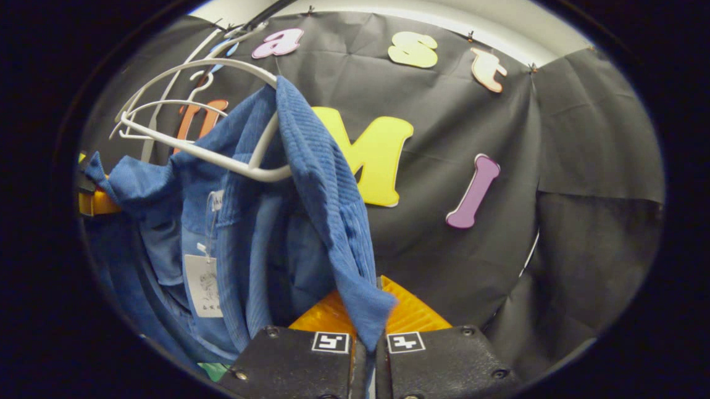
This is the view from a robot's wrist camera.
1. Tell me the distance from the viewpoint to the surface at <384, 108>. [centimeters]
I'd say 55.5 centimeters.
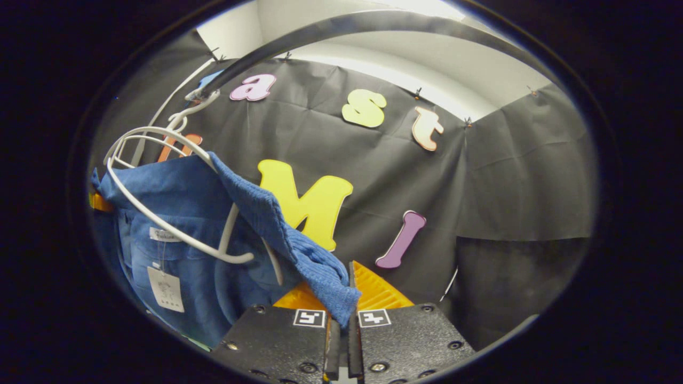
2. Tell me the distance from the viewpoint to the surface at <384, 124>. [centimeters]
I'd say 68.3 centimeters.
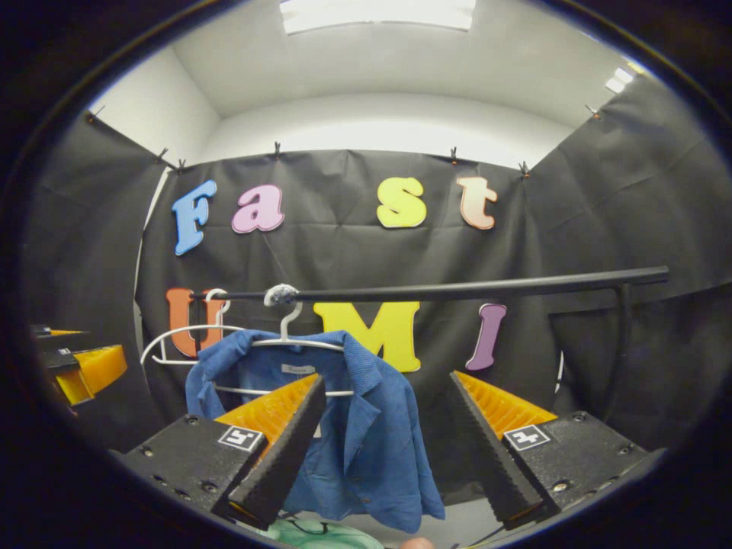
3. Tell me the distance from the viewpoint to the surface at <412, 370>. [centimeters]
I'd say 77.8 centimeters.
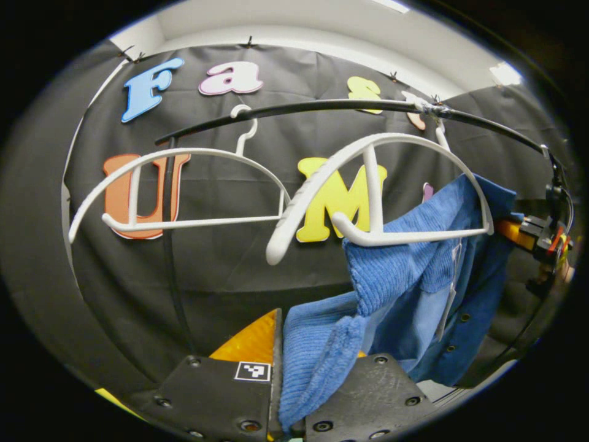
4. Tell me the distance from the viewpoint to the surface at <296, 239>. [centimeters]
I'd say 57.6 centimeters.
